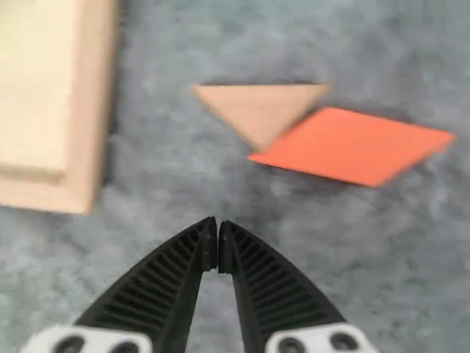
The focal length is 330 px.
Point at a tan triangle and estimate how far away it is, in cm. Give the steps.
Pixel: (261, 107)
Opposite edges: (261, 85), (261, 150)
Size in the image = 150 − 85 = 65 px
Physical size ≈ 2.3 cm
Distance = focal length × physical size ÷ size in the image = 330 × 2.3 ÷ 65 = 11.7 cm
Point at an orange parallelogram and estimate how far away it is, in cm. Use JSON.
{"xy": [352, 143], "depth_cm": 12.3}
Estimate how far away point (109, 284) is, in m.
0.139
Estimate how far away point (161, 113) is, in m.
0.128
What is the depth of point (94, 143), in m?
0.121
